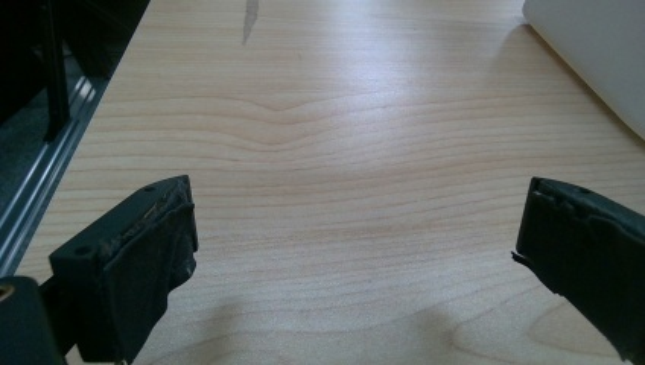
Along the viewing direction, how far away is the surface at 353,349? Roughly 10.3 centimetres.
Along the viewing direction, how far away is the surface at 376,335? Roughly 10.6 centimetres.
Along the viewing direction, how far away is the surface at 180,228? Roughly 7.9 centimetres.
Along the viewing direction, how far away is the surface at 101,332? Roughly 5.8 centimetres.
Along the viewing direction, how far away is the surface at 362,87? Roughly 18.8 centimetres.
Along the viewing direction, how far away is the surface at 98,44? Roughly 88.5 centimetres.
